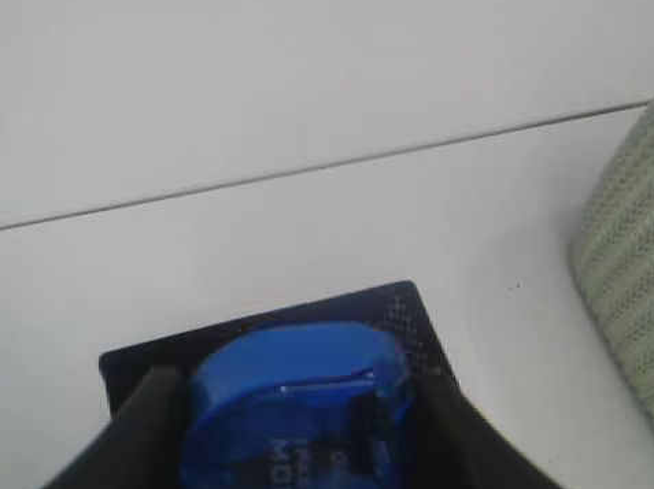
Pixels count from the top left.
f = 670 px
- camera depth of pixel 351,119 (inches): 12.1
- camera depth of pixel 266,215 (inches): 10.8
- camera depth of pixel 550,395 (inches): 10.4
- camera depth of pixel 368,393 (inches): 3.9
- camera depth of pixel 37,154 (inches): 10.5
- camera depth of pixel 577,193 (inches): 12.4
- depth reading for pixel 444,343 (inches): 10.4
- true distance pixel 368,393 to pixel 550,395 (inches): 7.4
